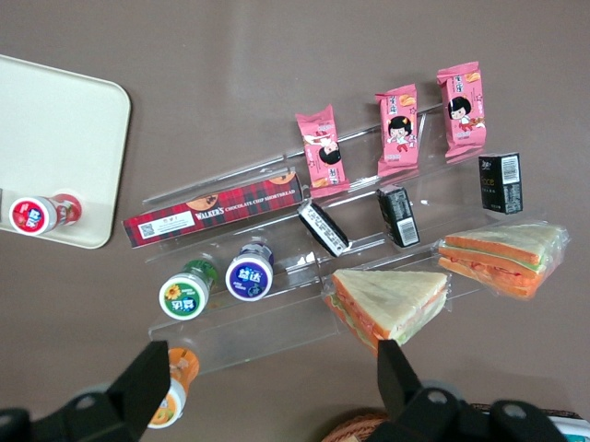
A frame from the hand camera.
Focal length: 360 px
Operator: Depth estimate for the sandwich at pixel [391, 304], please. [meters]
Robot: 0.369
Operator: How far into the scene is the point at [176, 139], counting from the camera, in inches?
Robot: 21.9
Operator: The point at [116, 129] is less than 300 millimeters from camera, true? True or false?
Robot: false
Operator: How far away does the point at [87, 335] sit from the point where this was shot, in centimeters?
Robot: 60.6
